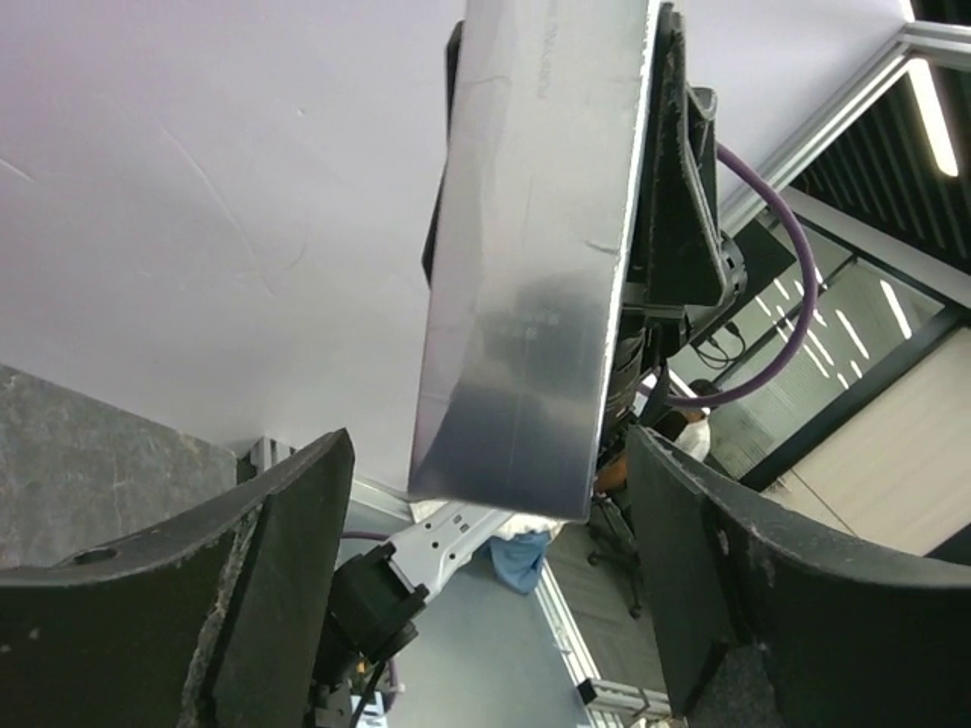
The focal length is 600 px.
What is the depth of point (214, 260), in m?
0.622
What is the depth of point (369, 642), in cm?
49.7
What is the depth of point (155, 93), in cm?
52.3
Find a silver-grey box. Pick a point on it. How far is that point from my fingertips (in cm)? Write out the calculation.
Where the fingertips would meet: at (487, 440), depth ≈ 14.9 cm
Silver-grey box: at (551, 84), depth ≈ 11.3 cm
Ahead = object depth - fingertip depth = 11.3 - 14.9 = -3.6 cm
Right of the fingertips ≈ 1.3 cm
Down from the fingertips ≈ -7.2 cm
Total distance = sqrt(ahead^2 + right^2 + down^2) = sqrt((-3.6)^2 + 1.3^2 + (-7.2)^2) = 8.2 cm
